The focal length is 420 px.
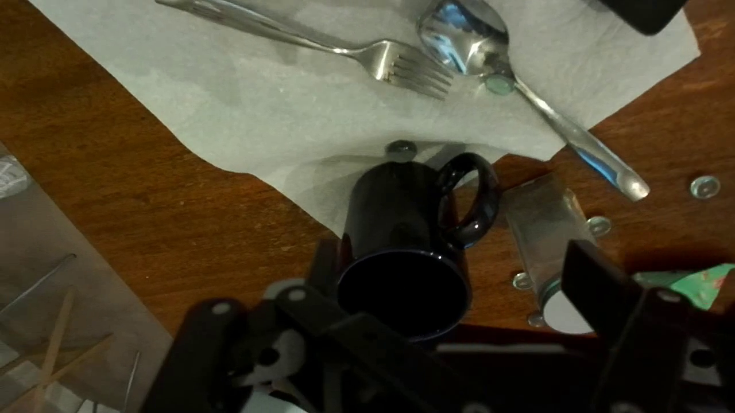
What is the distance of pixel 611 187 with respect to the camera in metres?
0.302

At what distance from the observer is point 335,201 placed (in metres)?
0.326

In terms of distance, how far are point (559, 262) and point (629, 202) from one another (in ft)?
0.354

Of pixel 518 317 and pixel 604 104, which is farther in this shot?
pixel 518 317

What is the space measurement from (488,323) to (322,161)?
222 mm

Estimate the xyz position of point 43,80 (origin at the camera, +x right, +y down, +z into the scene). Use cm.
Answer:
(-22.2, -8.7, 28.6)

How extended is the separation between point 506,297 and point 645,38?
0.223 m

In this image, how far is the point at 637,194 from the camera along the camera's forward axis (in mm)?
294

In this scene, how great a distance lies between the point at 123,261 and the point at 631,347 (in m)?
0.408

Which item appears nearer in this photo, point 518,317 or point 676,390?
point 676,390

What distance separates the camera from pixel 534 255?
0.264m

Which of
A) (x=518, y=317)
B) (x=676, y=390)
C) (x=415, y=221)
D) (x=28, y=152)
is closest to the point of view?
(x=676, y=390)

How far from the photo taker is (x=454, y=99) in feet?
0.868

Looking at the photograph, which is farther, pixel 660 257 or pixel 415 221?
pixel 660 257

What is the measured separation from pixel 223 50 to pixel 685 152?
0.310m

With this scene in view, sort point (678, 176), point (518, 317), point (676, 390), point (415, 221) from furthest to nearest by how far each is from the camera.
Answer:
point (518, 317) > point (678, 176) > point (415, 221) > point (676, 390)

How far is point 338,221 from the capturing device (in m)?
0.339

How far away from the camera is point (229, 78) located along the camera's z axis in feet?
0.904

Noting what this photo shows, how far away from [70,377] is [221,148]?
219.1 centimetres

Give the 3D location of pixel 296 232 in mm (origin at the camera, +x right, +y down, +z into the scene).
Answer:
(-62, 20, 349)

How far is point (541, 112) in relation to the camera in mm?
264

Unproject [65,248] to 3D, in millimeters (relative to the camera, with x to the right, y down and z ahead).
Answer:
(-1047, 139, 1447)

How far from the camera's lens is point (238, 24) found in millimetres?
255
